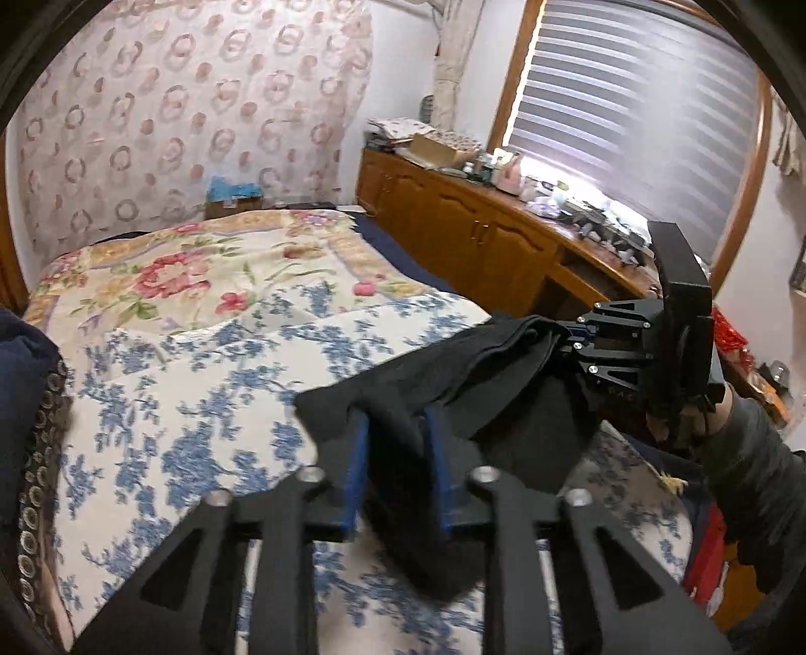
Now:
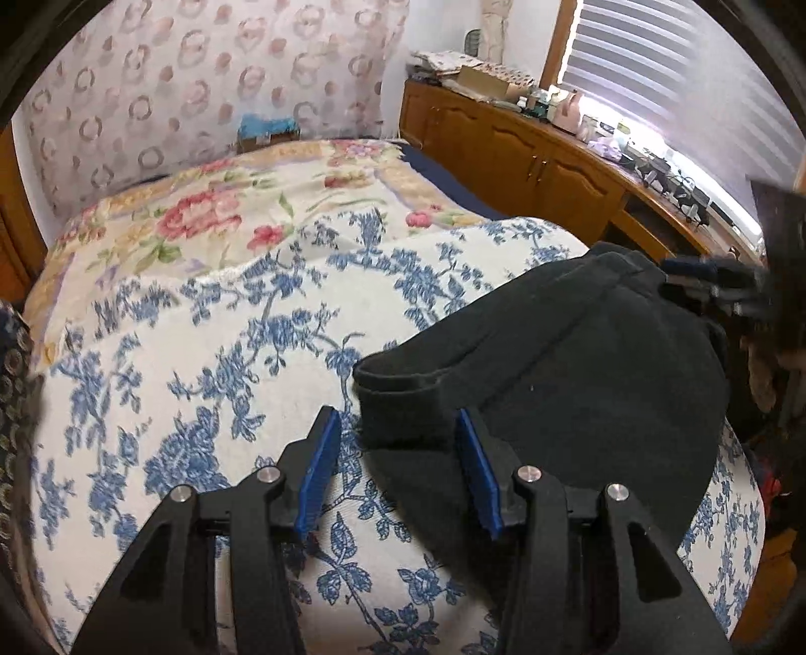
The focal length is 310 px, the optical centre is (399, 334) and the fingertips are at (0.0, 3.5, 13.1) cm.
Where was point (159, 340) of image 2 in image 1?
[170, 380]
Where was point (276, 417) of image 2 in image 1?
[247, 428]
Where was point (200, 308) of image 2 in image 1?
[197, 361]
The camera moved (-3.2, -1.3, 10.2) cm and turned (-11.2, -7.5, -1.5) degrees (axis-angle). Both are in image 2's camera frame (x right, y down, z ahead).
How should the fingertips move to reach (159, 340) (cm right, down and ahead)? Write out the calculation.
Match in image 1: (170, 380)
Lens distortion: too large to triangulate
Depth by eye ≈ 14.2 cm
Right of the camera ≈ -14.1 cm
Down from the camera ≈ 0.3 cm
From the fingertips = (right, down, depth) - fingertips = (-14.1, 0.3, 14.2) - (0.0, 3.5, 13.1) = (-14.1, -3.2, 1.1) cm
Would closing now pinch that exact spot? no
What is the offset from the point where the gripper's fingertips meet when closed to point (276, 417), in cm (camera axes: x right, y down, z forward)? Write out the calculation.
Match in image 1: (247, 428)
Lens distortion: too large to triangulate
Depth by eye ≈ 13.3 cm
Right of the camera ≈ -5.8 cm
Down from the camera ≈ 3.9 cm
From the fingertips = (right, down, depth) - fingertips = (-5.8, 3.9, 13.3) - (0.0, 3.5, 13.1) = (-5.8, 0.4, 0.2) cm
Would closing now pinch that exact spot? no
